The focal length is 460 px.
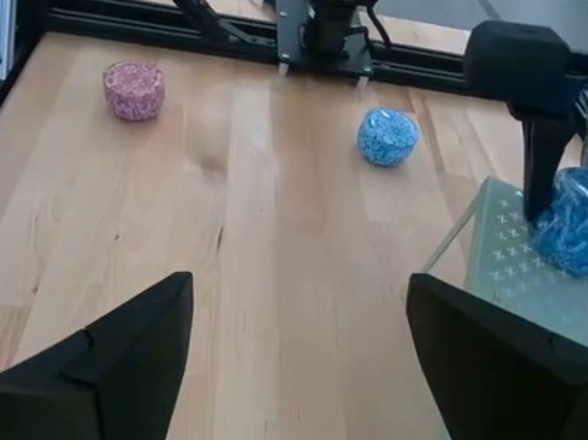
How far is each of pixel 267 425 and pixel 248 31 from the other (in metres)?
0.49

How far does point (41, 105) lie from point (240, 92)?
217 mm

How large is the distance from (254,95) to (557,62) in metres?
0.38

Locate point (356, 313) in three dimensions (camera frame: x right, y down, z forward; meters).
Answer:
(0.051, 0.078, 0.389)

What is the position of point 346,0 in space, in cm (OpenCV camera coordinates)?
(6.0, -25.7, 53.9)

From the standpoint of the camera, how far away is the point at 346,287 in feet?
1.32

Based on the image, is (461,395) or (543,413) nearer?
(543,413)

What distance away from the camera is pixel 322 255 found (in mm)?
420

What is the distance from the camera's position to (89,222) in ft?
1.26

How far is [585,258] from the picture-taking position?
0.26 metres

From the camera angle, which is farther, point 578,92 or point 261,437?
point 261,437

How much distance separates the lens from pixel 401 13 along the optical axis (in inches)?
106.32

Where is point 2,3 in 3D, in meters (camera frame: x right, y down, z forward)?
(-0.304, -0.226, 0.453)

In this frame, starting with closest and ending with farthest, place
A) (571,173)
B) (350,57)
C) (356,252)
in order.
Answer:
(571,173) → (356,252) → (350,57)

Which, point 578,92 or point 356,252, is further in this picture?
point 356,252

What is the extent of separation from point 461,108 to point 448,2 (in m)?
2.72

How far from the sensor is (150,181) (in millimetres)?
427

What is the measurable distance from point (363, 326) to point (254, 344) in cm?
9.3

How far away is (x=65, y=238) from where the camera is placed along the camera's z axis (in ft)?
1.21

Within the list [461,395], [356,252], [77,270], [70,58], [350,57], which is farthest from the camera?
[350,57]

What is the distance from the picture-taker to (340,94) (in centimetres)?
58.5

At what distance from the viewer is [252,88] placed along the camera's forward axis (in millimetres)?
554

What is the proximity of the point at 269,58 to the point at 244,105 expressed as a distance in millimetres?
96
